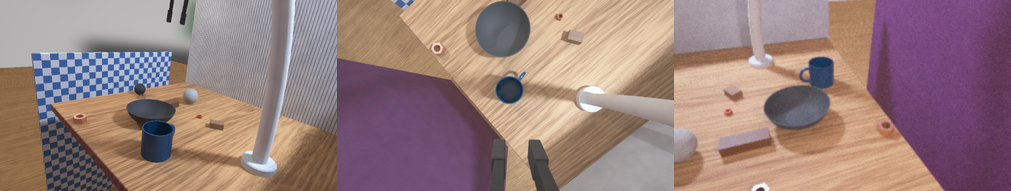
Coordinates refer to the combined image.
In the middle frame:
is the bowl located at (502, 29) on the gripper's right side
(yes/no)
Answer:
no
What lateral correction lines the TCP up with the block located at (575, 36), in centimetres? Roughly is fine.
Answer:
About 22 cm to the right.
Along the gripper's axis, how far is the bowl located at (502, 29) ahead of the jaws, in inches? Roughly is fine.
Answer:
16 in in the pointing direction.
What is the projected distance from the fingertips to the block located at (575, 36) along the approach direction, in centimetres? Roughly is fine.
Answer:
Around 36 cm to go.
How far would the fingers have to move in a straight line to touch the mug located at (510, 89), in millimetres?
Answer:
I estimate 348 mm.
